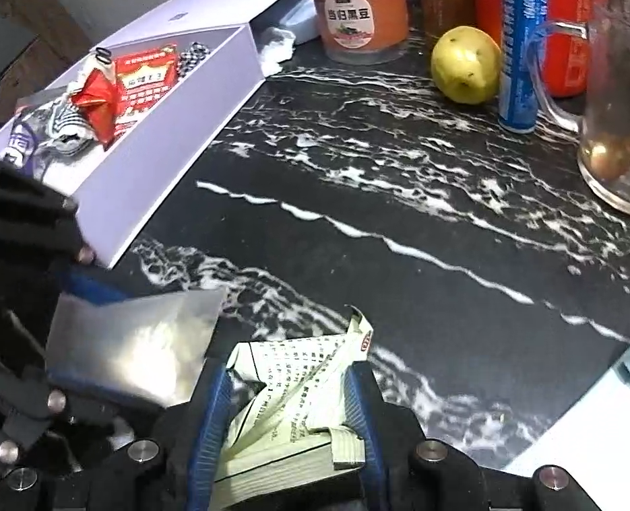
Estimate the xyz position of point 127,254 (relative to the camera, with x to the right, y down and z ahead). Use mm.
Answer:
(-118, -1, 243)

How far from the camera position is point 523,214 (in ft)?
0.678

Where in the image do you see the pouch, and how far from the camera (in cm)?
[138,344], 15.6 cm

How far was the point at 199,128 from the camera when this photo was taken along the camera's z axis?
28.8cm

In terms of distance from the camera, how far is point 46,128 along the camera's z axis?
0.300 metres

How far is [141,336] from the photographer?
0.158m

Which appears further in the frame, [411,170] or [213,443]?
[411,170]

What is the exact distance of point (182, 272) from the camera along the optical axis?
22.4 centimetres

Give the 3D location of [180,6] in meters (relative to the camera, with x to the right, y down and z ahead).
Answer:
(-0.156, -0.300, 0.413)

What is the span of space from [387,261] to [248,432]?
0.404 feet

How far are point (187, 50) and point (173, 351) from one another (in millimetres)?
297

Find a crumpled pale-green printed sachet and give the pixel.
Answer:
(296, 394)

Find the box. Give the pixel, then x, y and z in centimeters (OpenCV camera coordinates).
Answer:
(162, 132), at (-10.0, -8.2, 25.3)

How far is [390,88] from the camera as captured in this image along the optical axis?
0.306 metres

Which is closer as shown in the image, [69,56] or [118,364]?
[118,364]

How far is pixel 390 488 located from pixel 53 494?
0.069 metres

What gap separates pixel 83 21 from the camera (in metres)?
0.796

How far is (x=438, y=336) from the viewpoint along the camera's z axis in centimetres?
17.4

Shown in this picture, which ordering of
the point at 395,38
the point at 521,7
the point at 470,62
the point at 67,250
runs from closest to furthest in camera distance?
the point at 67,250
the point at 521,7
the point at 470,62
the point at 395,38

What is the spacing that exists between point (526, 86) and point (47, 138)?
1.305ft
